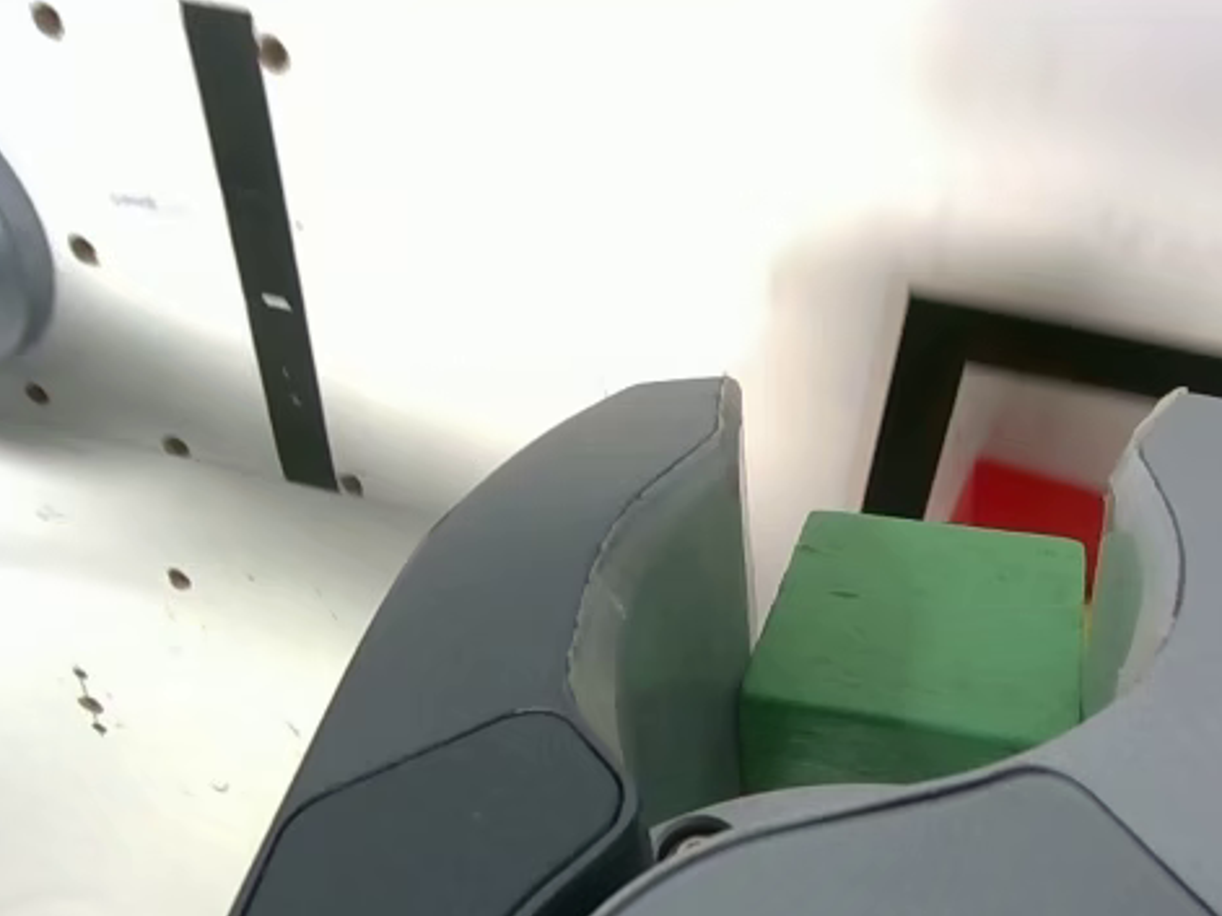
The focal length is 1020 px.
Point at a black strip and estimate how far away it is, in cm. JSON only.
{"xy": [216, 32], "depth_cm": 25.2}
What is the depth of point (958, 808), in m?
0.06
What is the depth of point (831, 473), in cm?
28.8
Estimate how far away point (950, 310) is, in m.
0.25
